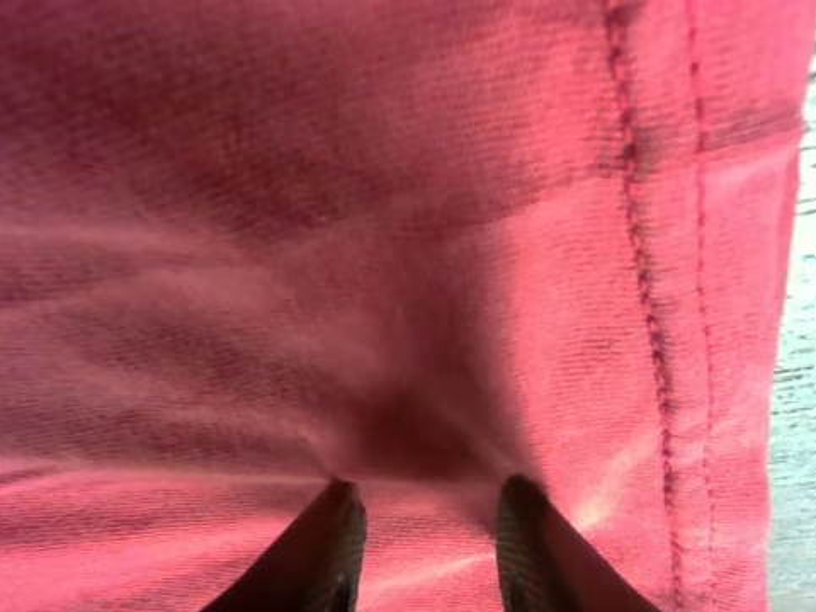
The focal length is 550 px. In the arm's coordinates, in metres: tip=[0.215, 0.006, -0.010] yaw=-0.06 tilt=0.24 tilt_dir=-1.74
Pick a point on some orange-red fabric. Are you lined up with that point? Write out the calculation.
Orange-red fabric: pixel (359, 240)
Going straight down, the gripper lands at: (427, 506)
Offset right in the picture: about -0.008 m
Offset up in the picture: about 0.053 m
Picture right, in the arm's axes = (cos(yaw), sin(yaw)) = (cos(-0.06), sin(-0.06)) = (0.998, -0.060)
Picture up, in the arm's axes = (-sin(yaw), cos(yaw)) = (0.060, 0.998)
Move = offset right * picture right + offset up * picture up = -0.008 * (0.998, -0.060) + 0.053 * (0.060, 0.998) = (-0.005, 0.053) m
Goal = tip + move = (0.215, 0.006) + (-0.005, 0.053) = (0.210, 0.059) m
Distance to move = sqrt((-0.005)^2 + 0.053^2) = 0.053 m
Lined up (within 0.02 m)? 0.053 >= 0.02, so no
